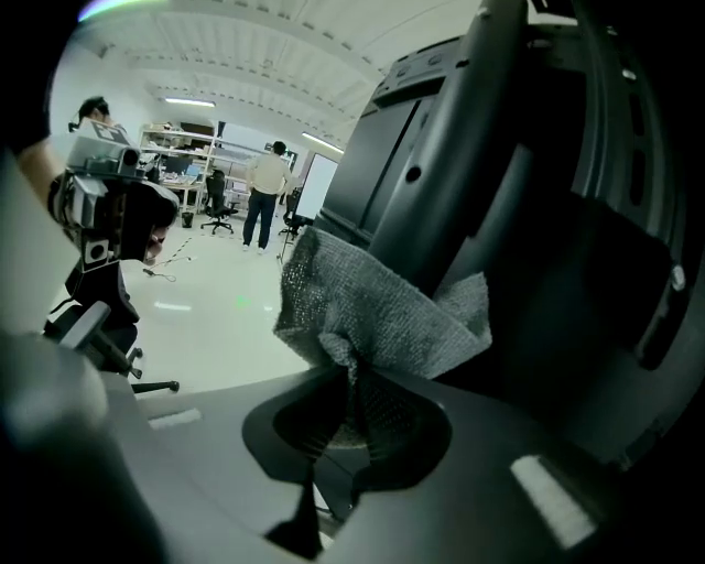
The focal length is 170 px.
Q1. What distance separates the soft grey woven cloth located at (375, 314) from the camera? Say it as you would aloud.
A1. Eleven centimetres.

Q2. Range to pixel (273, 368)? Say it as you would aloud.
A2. One hundred eight centimetres.

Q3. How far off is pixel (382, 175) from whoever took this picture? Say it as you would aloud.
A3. Thirty centimetres.

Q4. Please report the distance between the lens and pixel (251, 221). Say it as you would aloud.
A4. Two hundred twenty-five centimetres.

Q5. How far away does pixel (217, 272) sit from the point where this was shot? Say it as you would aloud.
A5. One hundred sixty-eight centimetres.

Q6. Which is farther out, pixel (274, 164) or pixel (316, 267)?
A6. Pixel (274, 164).

